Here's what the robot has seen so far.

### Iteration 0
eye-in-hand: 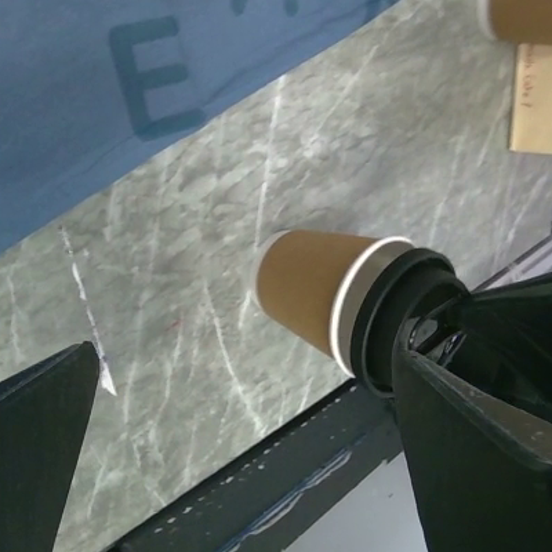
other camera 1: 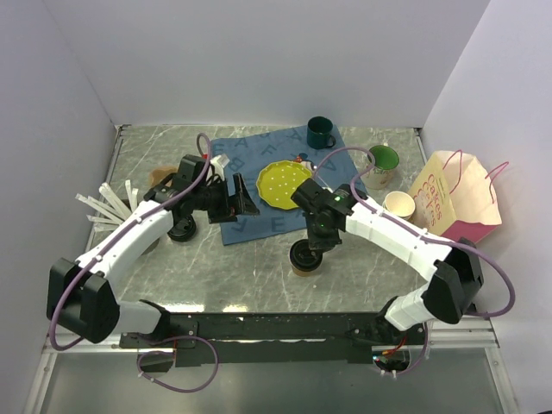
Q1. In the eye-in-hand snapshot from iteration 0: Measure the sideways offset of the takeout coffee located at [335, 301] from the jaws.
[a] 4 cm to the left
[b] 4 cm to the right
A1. [b] 4 cm to the right


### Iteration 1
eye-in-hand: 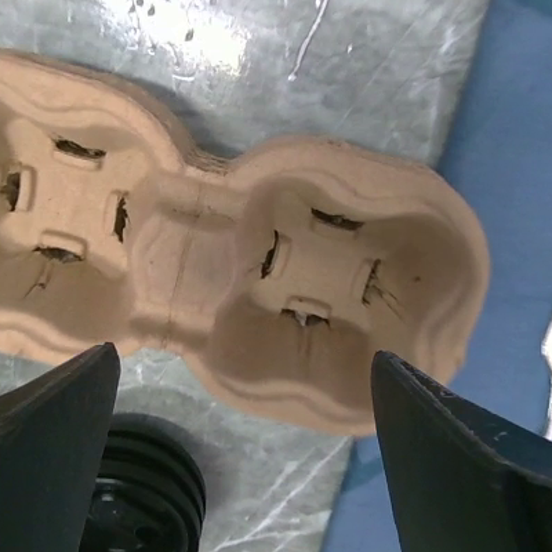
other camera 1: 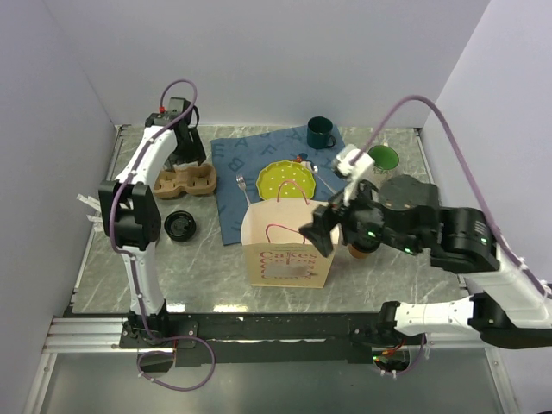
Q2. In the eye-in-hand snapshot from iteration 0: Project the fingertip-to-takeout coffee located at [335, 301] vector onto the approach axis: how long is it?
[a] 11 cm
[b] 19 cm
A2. [a] 11 cm

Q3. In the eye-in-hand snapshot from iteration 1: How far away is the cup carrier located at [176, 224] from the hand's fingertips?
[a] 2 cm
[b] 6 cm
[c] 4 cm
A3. [b] 6 cm

